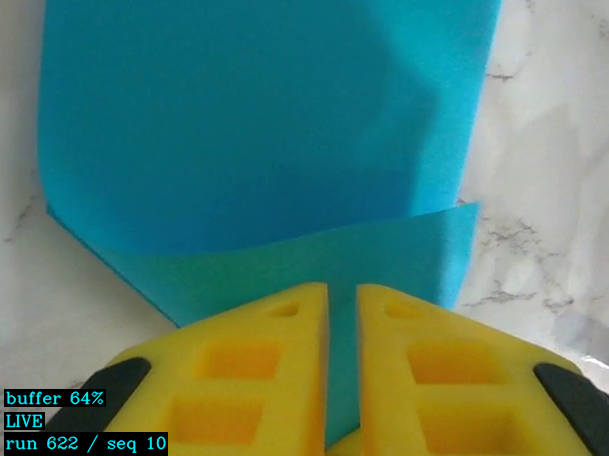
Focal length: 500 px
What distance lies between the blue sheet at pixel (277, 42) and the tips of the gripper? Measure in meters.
0.051

